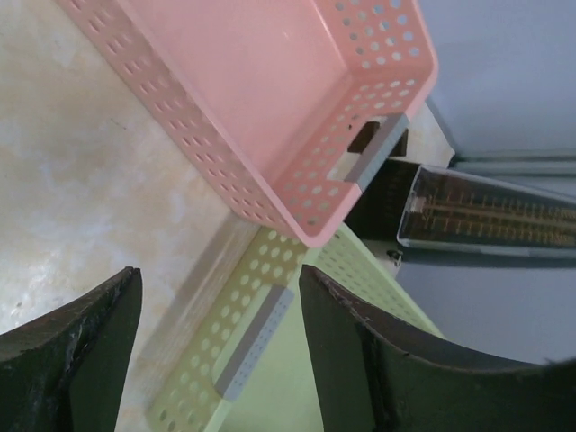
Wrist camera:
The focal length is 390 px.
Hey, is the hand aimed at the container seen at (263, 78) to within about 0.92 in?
No.
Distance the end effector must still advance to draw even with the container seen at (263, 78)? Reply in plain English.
Projected onto the approach axis, the distance from the fingertips to the container seen at (263, 78) comes to 0.224 m.
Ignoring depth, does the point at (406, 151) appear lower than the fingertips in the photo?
No.
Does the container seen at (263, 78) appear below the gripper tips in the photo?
No.
